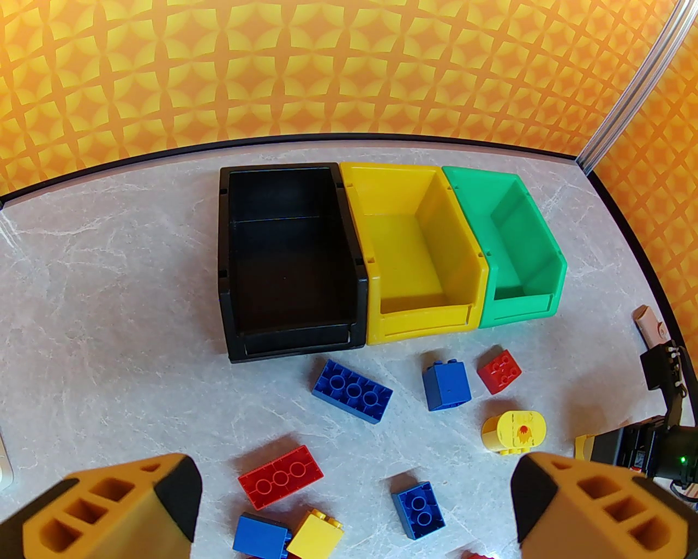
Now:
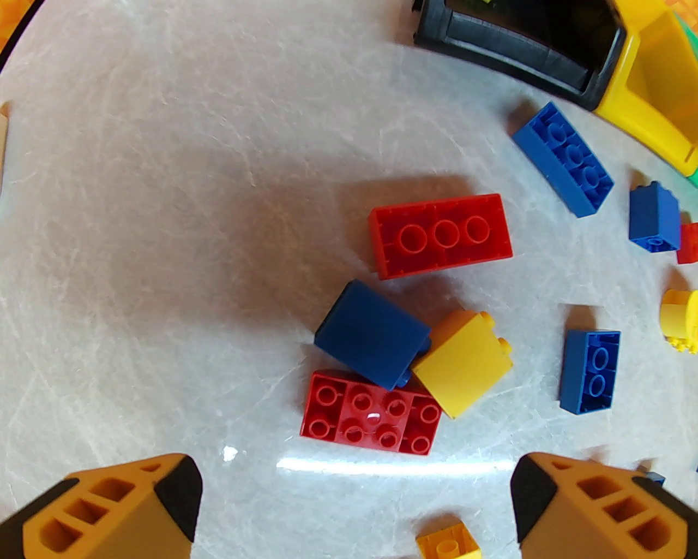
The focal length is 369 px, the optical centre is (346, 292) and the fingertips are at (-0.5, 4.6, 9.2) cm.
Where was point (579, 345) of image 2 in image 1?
[398, 502]
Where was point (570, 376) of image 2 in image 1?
[403, 519]
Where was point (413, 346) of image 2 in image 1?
[281, 539]
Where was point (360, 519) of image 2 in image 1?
out of view
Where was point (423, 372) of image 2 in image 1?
[292, 549]
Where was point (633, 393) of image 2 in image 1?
[481, 502]
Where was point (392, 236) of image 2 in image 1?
[252, 488]
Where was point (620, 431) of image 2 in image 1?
[482, 528]
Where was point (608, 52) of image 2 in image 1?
[357, 303]
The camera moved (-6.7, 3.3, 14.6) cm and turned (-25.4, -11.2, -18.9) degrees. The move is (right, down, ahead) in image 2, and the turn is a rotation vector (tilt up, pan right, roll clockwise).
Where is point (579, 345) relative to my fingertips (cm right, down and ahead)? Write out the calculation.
In image 1: (398, 502)
Lens distortion: too large to triangulate
Depth ~ 17.3 cm
Right of the camera ~ 13.1 cm
Down from the camera ~ 3.0 cm
Offset = (right, down, depth) - fingertips = (13.1, 3.0, 17.3) - (-0.5, 4.6, 9.2) = (13.6, -1.6, 8.1) cm
Between the fingers? no
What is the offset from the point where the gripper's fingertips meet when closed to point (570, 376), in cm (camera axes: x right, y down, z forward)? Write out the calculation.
In image 1: (403, 519)
Lens distortion: too large to triangulate
Depth ~ 17.8 cm
Right of the camera ~ 12.9 cm
Down from the camera ~ 4.9 cm
Offset = (right, down, depth) - fingertips = (12.9, 4.9, 17.8) - (-0.5, 4.6, 9.2) = (13.4, 0.3, 8.6) cm
Between the fingers? no
